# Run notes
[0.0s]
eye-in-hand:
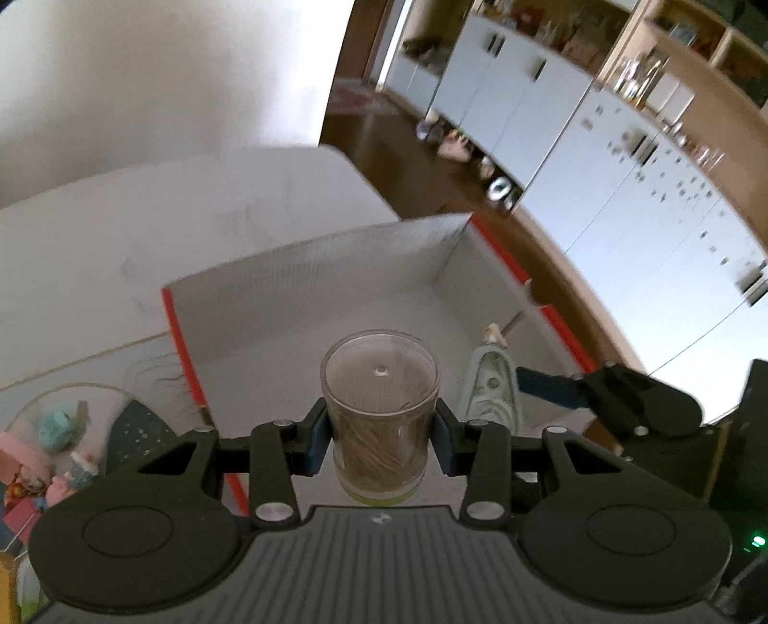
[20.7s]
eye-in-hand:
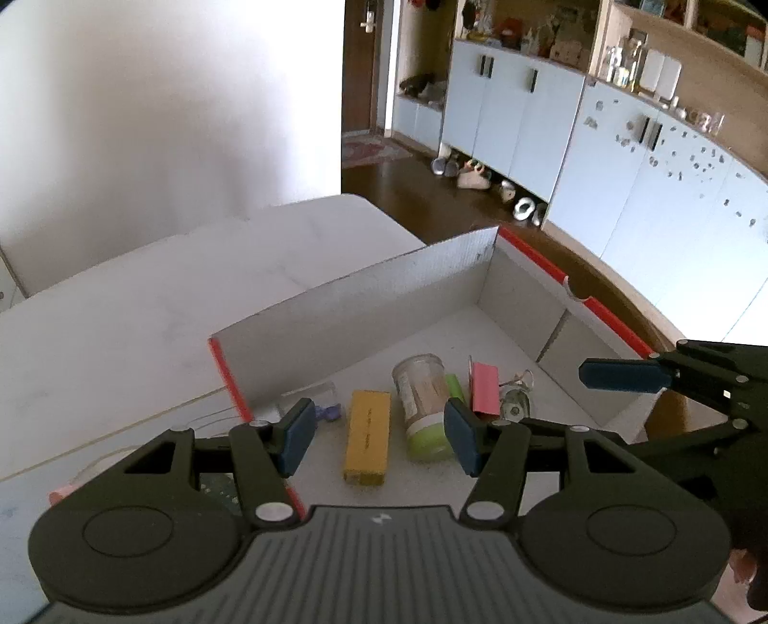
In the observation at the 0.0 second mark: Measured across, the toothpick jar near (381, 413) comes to 1.4 inches.
